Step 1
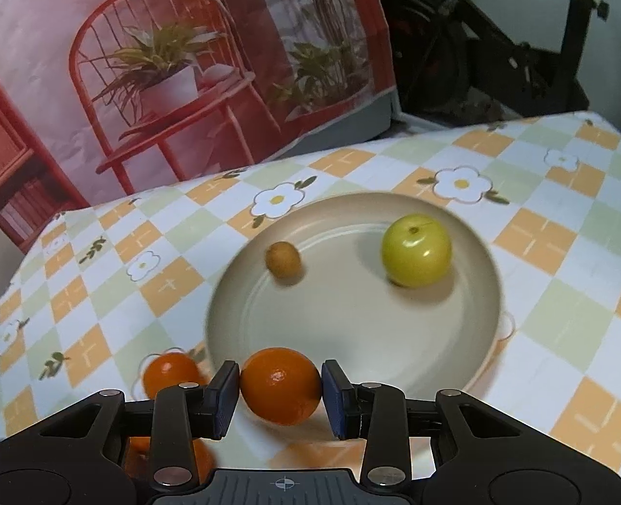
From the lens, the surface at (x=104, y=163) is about 0.740 metres away.
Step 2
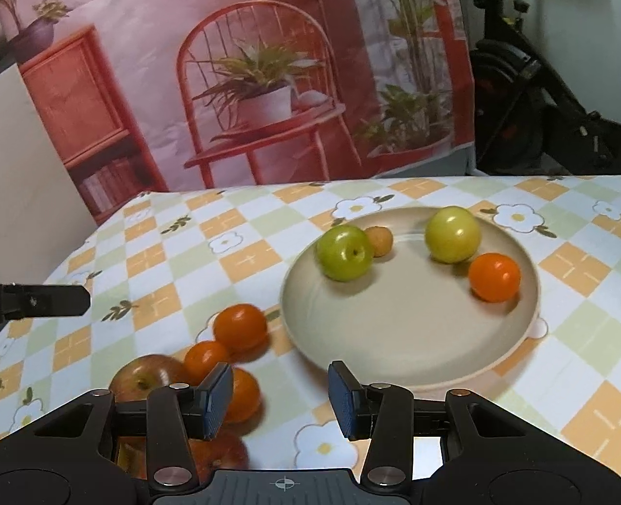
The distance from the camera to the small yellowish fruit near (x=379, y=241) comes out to 0.309 metres.
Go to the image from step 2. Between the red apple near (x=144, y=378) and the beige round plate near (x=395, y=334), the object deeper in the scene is the beige round plate.
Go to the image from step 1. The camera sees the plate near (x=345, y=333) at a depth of 0.233 metres.
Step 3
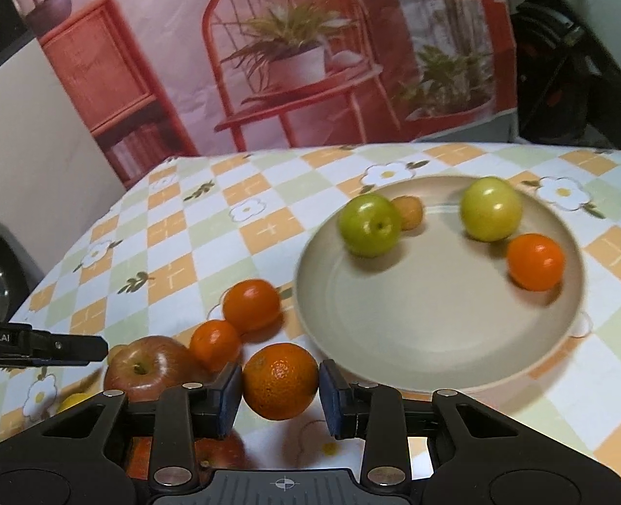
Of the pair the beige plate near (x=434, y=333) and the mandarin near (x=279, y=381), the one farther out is the beige plate.
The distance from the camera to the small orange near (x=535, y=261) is 0.190 metres.
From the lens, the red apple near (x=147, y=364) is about 0.189 metres away.
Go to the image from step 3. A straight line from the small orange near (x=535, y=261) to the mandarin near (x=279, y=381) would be 0.166 metres long.
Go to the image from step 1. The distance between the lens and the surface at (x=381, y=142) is 0.398 metres.
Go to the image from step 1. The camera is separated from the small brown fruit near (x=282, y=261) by 0.265 metres.
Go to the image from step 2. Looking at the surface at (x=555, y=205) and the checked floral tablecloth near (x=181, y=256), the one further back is the checked floral tablecloth near (x=181, y=256).
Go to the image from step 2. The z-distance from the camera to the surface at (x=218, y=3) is 0.703 metres.
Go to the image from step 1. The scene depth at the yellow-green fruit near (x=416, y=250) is 0.216 metres.
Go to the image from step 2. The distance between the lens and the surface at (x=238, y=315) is 0.263 metres.
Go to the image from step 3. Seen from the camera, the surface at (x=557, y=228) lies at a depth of 0.213 metres.
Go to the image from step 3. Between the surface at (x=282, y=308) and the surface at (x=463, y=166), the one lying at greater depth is the surface at (x=463, y=166).
